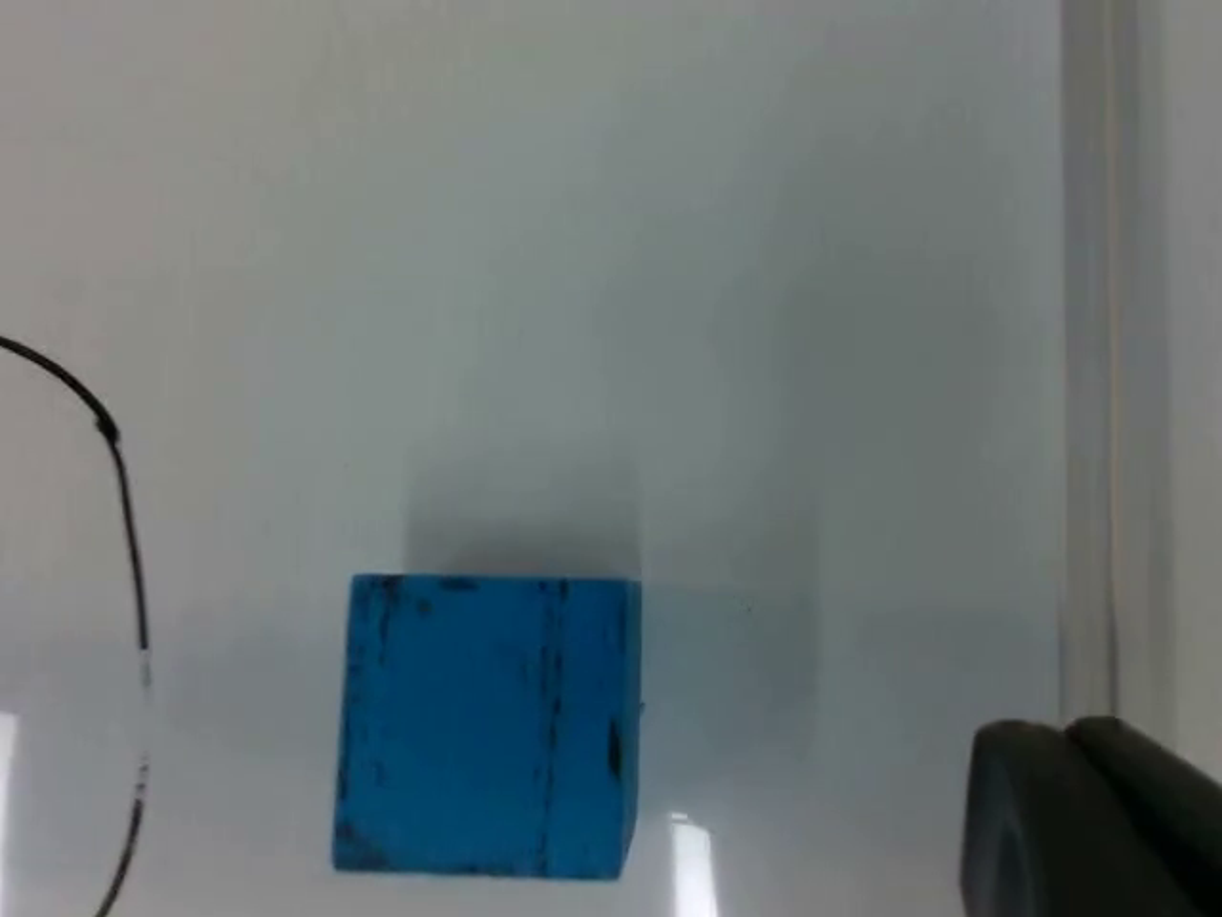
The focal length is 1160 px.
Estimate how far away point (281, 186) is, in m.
0.27
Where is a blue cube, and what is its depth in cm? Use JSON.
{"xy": [489, 688], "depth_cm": 19.7}
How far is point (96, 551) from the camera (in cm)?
25.9
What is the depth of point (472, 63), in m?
0.27
